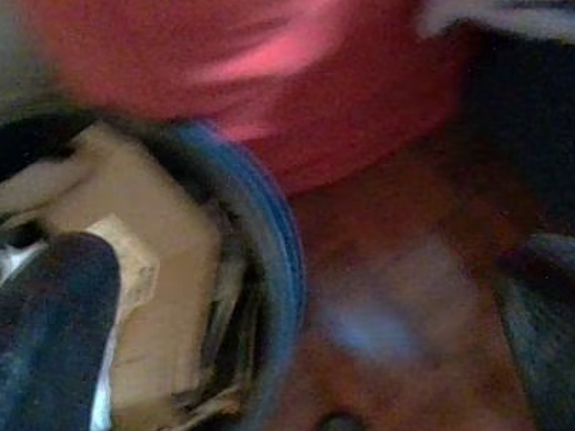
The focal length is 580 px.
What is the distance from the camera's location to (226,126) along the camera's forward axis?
39.3cm

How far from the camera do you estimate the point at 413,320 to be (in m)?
0.654

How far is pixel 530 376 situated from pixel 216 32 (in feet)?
0.766

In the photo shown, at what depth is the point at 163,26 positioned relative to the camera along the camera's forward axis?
267 mm

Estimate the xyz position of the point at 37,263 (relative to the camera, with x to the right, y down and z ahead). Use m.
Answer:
(-0.036, 0.007, 0.082)

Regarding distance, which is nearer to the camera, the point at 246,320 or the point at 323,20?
the point at 323,20

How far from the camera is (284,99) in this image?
39.6 centimetres

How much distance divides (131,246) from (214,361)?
0.380 feet

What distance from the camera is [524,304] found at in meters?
0.094

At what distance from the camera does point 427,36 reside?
44.6 centimetres

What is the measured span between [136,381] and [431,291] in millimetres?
352

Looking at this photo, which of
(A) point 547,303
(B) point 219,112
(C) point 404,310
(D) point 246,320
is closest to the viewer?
(A) point 547,303

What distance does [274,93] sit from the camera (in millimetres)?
379

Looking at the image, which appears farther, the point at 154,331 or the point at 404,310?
the point at 404,310

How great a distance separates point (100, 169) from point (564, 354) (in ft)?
1.275

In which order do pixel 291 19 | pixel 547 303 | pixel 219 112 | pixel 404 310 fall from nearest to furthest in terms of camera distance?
pixel 547 303, pixel 291 19, pixel 219 112, pixel 404 310

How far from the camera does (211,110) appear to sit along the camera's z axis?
0.363 m

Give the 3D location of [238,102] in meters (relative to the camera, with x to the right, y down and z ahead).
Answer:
(-0.031, -0.071, 0.365)

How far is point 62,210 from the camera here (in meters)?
0.462

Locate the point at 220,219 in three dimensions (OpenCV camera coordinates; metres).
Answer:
(-0.052, 0.003, 0.435)

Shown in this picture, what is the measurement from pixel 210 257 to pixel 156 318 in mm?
75

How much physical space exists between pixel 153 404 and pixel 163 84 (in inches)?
10.35

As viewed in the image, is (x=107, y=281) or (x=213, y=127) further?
(x=213, y=127)
